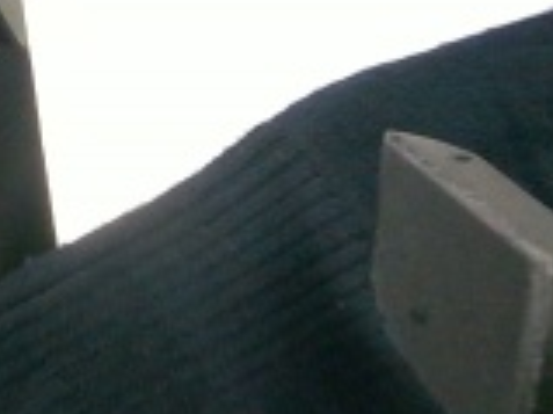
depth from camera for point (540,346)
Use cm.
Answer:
Approximately 7.7 centimetres.
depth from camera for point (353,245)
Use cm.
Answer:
Approximately 12.4 centimetres.
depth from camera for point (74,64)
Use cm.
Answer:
Approximately 15.2 centimetres.
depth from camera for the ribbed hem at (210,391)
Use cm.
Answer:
Approximately 12.9 centimetres.
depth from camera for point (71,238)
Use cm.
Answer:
Approximately 13.7 centimetres.
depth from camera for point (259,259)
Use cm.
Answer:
Approximately 13.7 centimetres.
